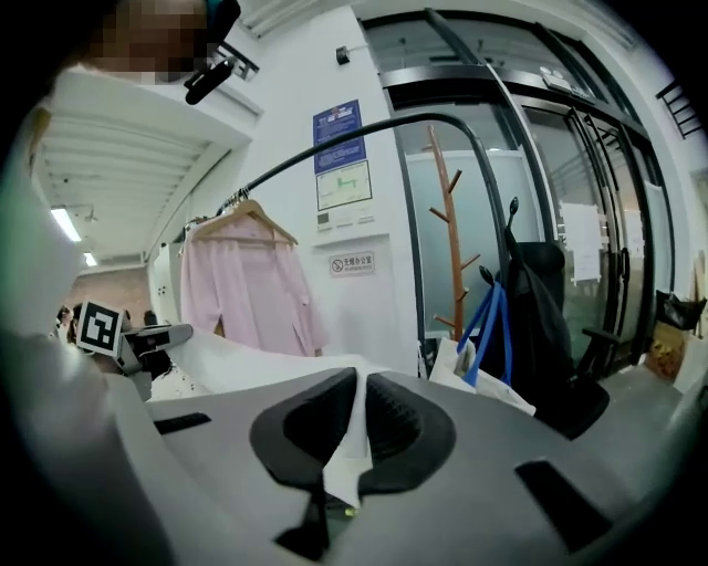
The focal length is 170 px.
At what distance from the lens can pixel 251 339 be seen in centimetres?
46.1

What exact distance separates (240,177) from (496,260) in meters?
1.978

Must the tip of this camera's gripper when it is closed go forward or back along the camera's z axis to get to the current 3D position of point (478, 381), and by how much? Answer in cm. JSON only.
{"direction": "forward", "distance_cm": 16.0}

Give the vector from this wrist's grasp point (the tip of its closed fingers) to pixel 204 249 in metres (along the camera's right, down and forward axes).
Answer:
(-0.419, -0.151, 0.252)

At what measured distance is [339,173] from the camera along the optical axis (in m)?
0.769

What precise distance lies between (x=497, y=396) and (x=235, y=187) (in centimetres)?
183.9

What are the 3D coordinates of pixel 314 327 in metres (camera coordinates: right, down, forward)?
(-0.204, 0.198, 0.744)

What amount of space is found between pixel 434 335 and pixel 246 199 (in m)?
1.313

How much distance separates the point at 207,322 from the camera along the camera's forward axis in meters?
0.345

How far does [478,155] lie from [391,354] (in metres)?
0.886

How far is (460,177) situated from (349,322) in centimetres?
116.6

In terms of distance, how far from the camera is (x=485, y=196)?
0.860m

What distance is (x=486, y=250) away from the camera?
0.914m

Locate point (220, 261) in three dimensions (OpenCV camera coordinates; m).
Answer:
(-0.404, -0.068, 0.406)

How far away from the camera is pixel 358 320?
88.7cm

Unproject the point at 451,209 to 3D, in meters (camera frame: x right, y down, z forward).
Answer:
(0.337, -0.274, 0.533)

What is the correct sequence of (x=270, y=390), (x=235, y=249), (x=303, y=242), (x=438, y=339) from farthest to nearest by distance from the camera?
(x=438, y=339) → (x=303, y=242) → (x=235, y=249) → (x=270, y=390)

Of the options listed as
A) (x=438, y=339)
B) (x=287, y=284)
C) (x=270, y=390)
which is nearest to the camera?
(x=270, y=390)

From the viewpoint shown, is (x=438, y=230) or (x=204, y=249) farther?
(x=438, y=230)

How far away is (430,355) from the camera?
1119 millimetres

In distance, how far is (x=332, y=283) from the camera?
0.915 m

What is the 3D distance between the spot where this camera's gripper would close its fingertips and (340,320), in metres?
0.839

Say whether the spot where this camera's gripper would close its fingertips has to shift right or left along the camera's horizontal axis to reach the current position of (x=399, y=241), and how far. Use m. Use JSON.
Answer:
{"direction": "right", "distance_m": 0.194}

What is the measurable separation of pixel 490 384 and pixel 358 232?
74.2cm

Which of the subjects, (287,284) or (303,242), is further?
(303,242)

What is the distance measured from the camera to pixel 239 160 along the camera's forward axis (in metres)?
1.041

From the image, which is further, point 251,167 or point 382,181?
point 251,167
